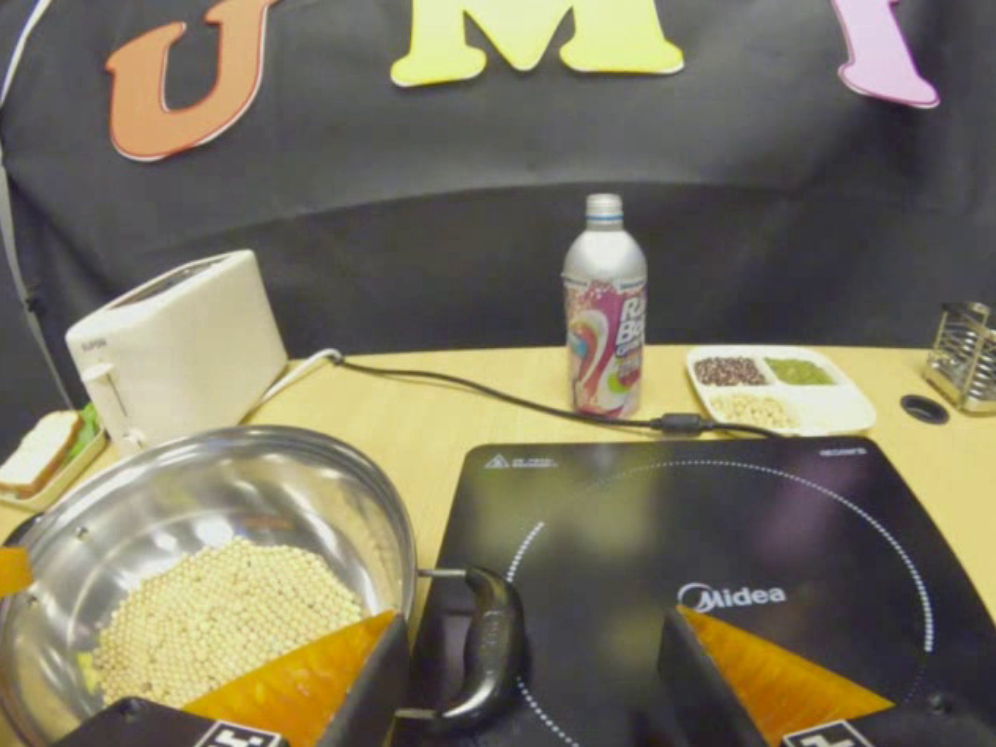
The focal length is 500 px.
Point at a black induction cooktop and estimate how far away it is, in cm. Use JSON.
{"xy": [728, 558], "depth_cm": 21.7}
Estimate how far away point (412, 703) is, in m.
0.167
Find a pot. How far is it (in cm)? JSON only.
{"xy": [204, 531], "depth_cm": 27.2}
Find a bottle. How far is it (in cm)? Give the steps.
Location: (607, 304)
Edge pixels: (564, 305), (645, 305)
Apparent size = 645 - 564 = 81 px
True size ≈ 6.0 cm
Depth = focal length * true size / apparent size = 500 * 6.0 / 81 = 37.0 cm
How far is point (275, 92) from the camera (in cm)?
44.0
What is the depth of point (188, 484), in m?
0.278
